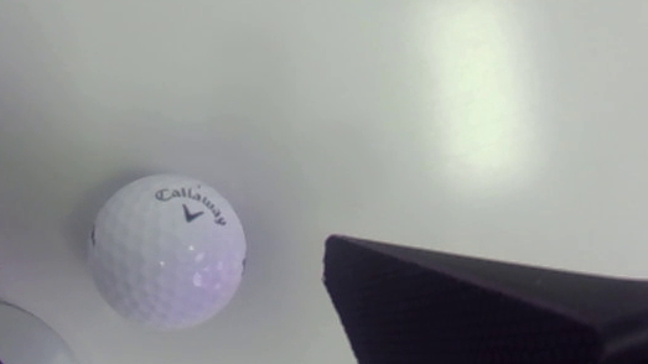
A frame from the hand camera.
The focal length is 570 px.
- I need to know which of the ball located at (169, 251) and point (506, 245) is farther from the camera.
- point (506, 245)
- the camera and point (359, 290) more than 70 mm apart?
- yes
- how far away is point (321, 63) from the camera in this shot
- 167 mm
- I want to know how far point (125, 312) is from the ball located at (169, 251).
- 24 mm
